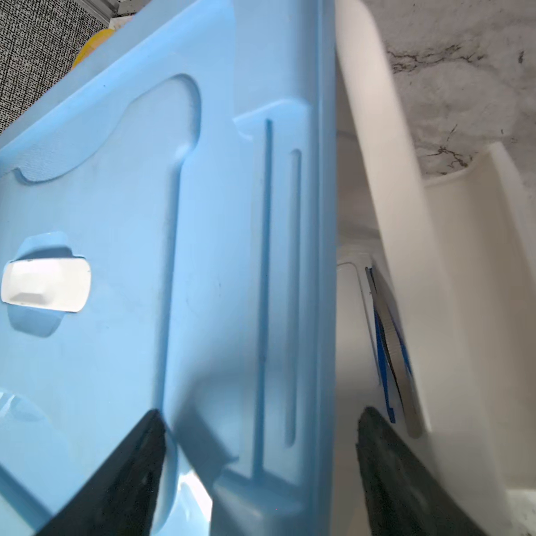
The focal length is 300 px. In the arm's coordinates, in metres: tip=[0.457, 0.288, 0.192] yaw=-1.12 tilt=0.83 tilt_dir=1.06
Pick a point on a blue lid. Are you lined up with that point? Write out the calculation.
Blue lid: at (165, 170)
Spot straight below the gripper: (251, 428)
Offset right in the picture ≈ -0.032 m
Offset up in the picture ≈ 0.085 m
Picture right, in the arm's axes = (cos(yaw), sin(yaw)) = (cos(-1.12), sin(-1.12)) = (0.436, -0.900)
Picture up, in the arm's axes = (-sin(yaw), cos(yaw)) = (0.900, 0.436)
Move = offset right × picture right + offset up × picture up = -0.032 × (0.436, -0.900) + 0.085 × (0.900, 0.436) = (0.063, 0.066) m
New position = tip + move = (0.457, 0.288) + (0.063, 0.066) = (0.520, 0.354) m
Distance to move = √(0.063² + 0.066²) = 0.091 m
Lined up (within 0.02 m)? 0.091 ≥ 0.02, so no
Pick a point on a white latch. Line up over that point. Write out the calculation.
White latch: at (45, 283)
Spot straight below the gripper: (251, 428)
Offset right in the picture ≈ -0.126 m
Offset up in the picture ≈ 0.048 m
Picture right, in the arm's axes = (cos(yaw), sin(yaw)) = (cos(-1.12), sin(-1.12)) = (0.436, -0.900)
Picture up, in the arm's axes = (-sin(yaw), cos(yaw)) = (0.900, 0.436)
Move = offset right × picture right + offset up × picture up = -0.126 × (0.436, -0.900) + 0.048 × (0.900, 0.436) = (-0.012, 0.134) m
New position = tip + move = (0.457, 0.288) + (-0.012, 0.134) = (0.445, 0.422) m
Distance to move = √((-0.012)² + 0.134²) = 0.135 m
Lined up before the move (within 0.02 m)? 0.135 ≥ 0.02, so no
